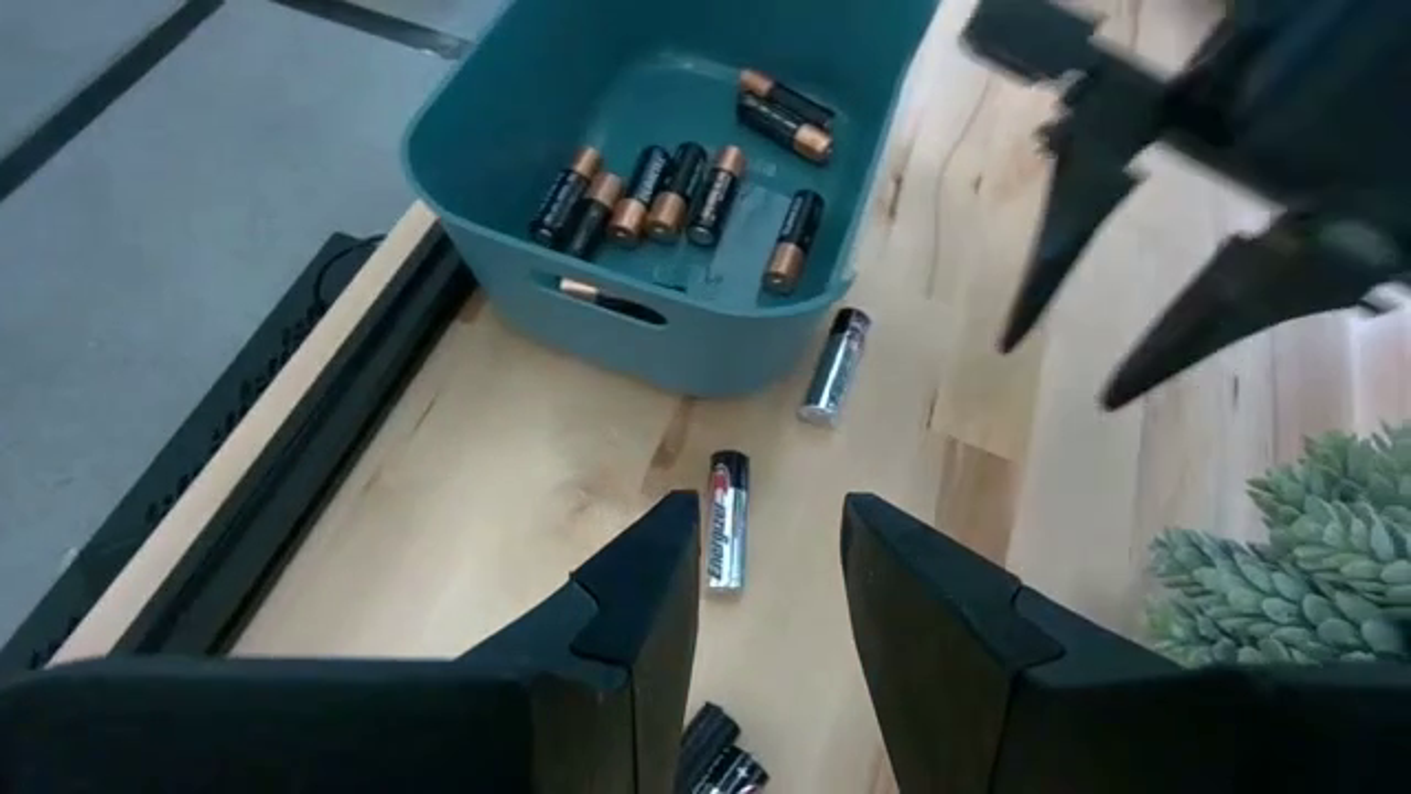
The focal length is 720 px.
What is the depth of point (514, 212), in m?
0.286
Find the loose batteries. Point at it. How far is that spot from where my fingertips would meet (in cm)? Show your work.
Where the fingertips would meet: pixel (778, 528), depth ≈ 11.0 cm
Loose batteries: pixel (726, 523), depth ≈ 24.0 cm
Ahead = object depth - fingertip depth = 24.0 - 11.0 = 13.0 cm
Right of the fingertips ≈ -0.5 cm
Down from the fingertips ≈ 2.1 cm
Straight-line distance = sqrt(ahead^2 + right^2 + down^2) = sqrt(13.0^2 + (-0.5)^2 + 2.1^2) = 13.2 cm
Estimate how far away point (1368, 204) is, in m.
0.196
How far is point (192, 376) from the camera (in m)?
1.170
